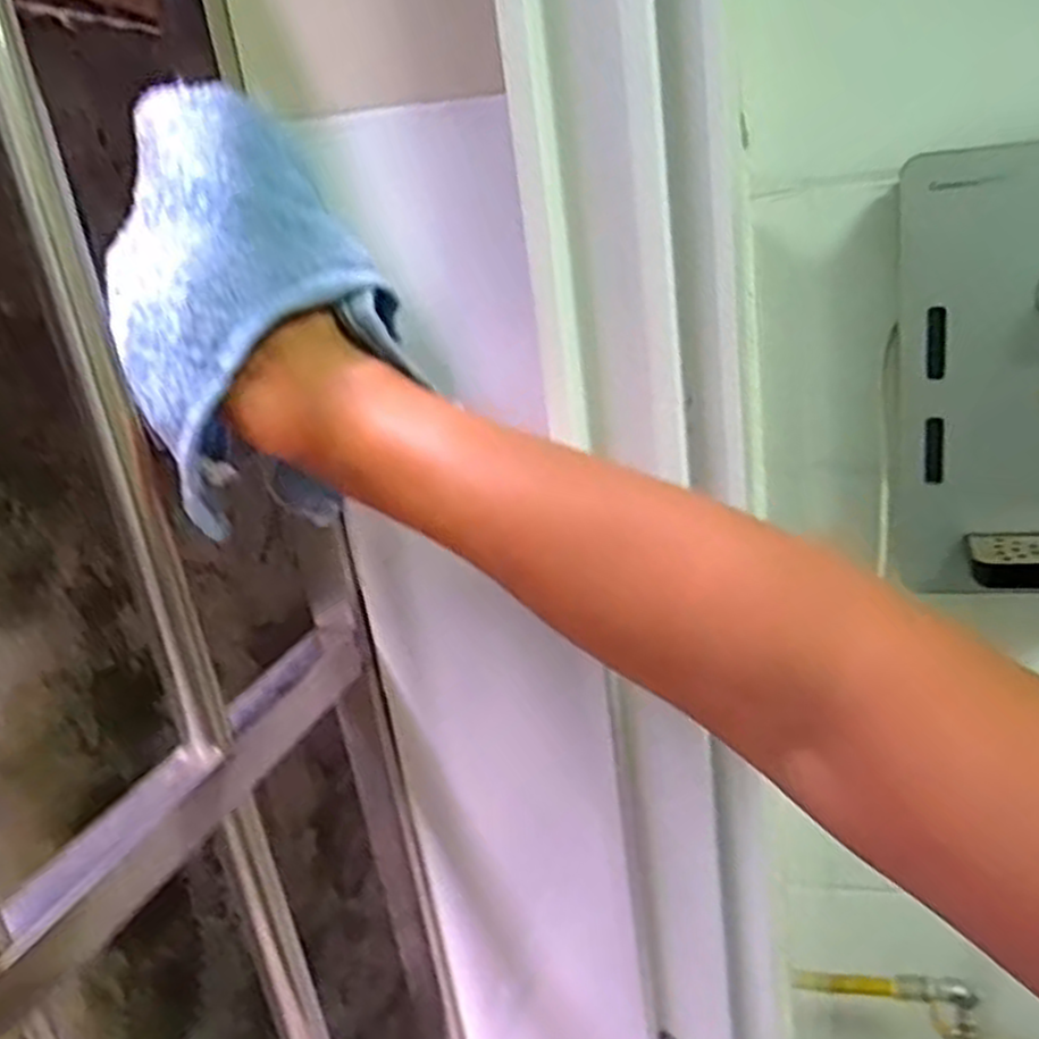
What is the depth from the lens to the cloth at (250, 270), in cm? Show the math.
Edges: (141, 94), (335, 518)
True size parallel to the image plane ≈ 19.3 cm
Apparent size = √((335 - 141)² + (518 - 94)²) = 466 px
Focal length ≈ 890 px
Depth = focal length · true size / apparent size = 890 · 19.3 / 466 = 36.9 cm
